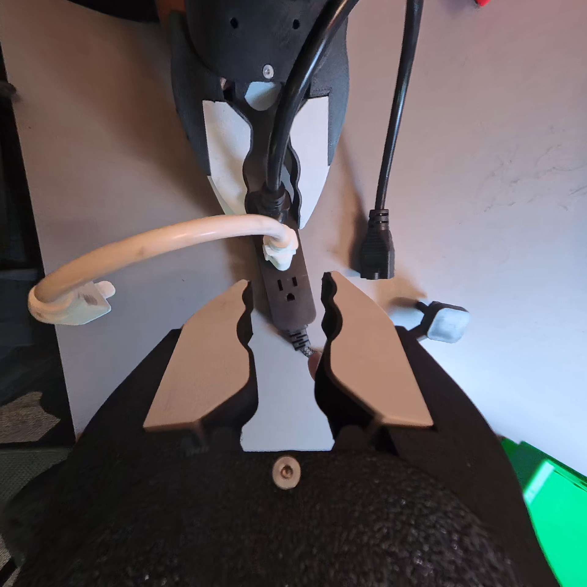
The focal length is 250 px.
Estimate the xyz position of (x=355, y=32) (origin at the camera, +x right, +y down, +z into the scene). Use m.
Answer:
(0.055, -0.235, 0.222)

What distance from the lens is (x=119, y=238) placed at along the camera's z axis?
0.685 feet

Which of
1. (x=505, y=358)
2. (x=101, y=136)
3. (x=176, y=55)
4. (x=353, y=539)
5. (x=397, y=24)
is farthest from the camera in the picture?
(x=505, y=358)

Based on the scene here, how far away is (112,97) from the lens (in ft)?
0.652

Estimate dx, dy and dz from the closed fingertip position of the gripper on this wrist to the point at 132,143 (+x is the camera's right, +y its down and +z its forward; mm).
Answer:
(-132, -116, 60)

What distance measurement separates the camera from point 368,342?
3.33 inches

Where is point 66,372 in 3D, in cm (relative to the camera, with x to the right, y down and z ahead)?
(-19.5, 6.8, 21.2)

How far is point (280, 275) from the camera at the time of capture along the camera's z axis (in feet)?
0.680

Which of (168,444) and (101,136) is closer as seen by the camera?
(168,444)

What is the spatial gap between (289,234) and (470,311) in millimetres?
234

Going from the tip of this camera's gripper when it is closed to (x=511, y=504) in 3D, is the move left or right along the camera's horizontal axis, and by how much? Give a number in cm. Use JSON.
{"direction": "right", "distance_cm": 4.3}

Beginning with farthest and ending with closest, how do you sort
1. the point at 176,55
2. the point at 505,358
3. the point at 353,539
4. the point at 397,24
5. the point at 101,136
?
the point at 505,358, the point at 397,24, the point at 101,136, the point at 176,55, the point at 353,539

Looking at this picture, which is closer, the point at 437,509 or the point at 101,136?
the point at 437,509

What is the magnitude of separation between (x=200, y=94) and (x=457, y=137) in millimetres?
247

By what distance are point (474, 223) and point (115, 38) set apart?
0.360m

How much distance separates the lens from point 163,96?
0.204 meters

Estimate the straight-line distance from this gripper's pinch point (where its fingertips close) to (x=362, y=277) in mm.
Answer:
108

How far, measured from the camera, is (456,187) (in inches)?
9.88

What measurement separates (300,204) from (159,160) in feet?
0.419

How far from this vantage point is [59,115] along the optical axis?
0.637 ft

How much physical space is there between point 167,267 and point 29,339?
13.1 cm

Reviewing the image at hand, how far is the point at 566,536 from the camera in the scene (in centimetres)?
31.5

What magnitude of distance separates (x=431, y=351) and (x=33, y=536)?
391 millimetres

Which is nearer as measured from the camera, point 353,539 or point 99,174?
point 353,539

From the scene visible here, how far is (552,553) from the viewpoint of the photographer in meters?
0.314

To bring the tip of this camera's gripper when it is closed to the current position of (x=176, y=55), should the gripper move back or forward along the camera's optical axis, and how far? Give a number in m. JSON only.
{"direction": "back", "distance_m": 0.022}

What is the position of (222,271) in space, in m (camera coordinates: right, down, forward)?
(-0.065, -0.020, 0.225)
